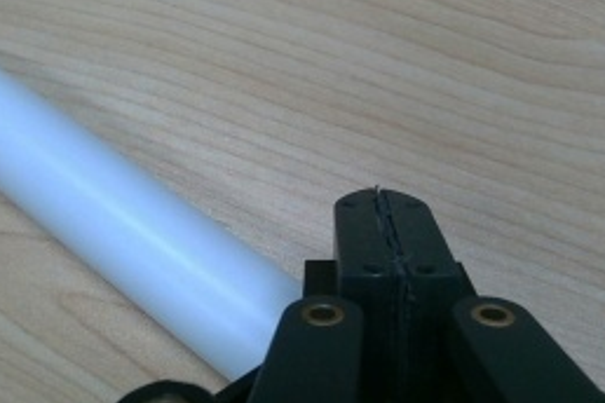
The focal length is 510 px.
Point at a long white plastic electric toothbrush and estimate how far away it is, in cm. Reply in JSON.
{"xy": [205, 287], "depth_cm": 9.3}
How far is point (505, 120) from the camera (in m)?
0.145
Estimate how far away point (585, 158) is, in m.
0.140
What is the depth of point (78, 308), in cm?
12.6
